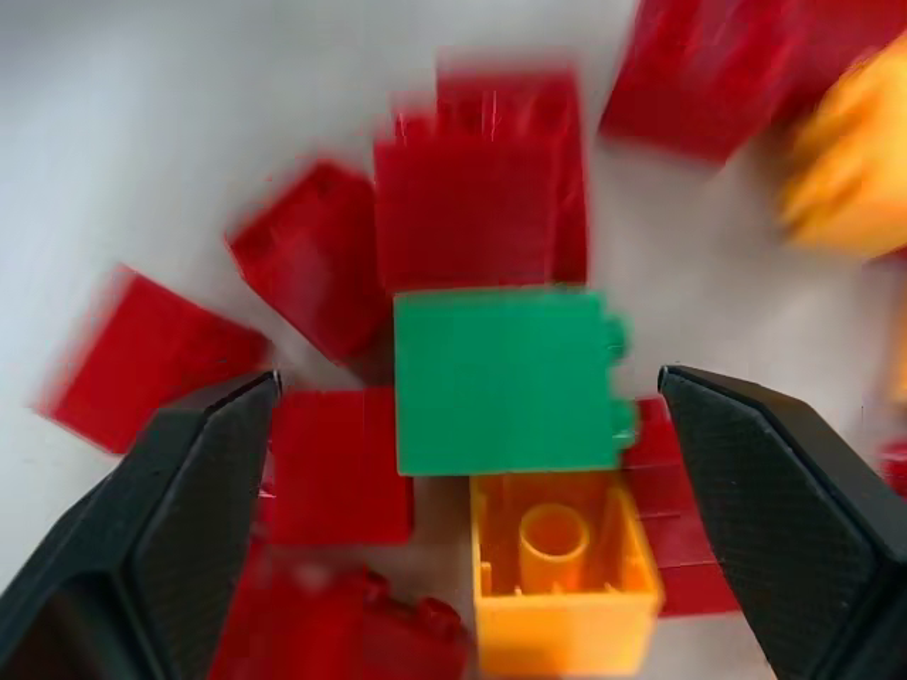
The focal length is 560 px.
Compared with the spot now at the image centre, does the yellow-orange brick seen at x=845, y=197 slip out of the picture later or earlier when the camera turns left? Earlier.
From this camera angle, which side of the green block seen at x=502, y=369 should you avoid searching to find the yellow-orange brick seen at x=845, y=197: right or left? Left.
